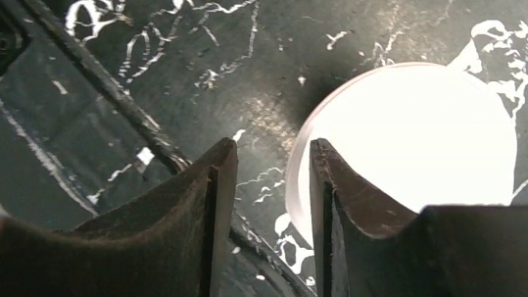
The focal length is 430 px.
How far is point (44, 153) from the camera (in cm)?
30.9
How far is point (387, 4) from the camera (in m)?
0.275
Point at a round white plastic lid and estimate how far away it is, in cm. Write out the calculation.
Position in the image: (416, 124)
Endpoints: (287, 167), (512, 122)
Apparent size = √((512 - 287)² + (167 - 122)²) = 229 px
Actual size ≈ 9.4 cm
Depth = focal length · actual size / apparent size = 430 · 9.4 / 229 = 17.7 cm
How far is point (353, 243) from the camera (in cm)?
6.2
